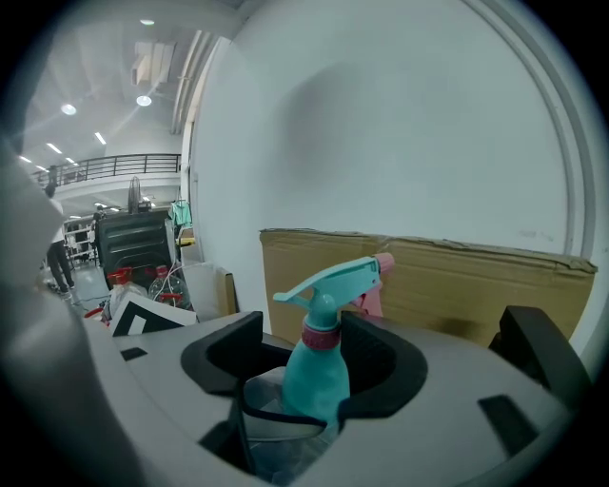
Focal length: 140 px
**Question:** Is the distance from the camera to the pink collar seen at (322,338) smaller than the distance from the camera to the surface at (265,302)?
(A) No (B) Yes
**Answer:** B

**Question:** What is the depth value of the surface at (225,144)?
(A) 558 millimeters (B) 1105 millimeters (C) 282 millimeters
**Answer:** A

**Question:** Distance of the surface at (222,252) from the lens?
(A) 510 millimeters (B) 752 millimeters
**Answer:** B

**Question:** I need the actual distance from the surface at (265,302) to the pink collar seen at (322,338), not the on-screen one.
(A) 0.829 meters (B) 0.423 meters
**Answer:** B

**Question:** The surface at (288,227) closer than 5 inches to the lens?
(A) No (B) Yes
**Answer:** A

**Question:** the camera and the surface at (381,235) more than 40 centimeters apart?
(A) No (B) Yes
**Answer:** A

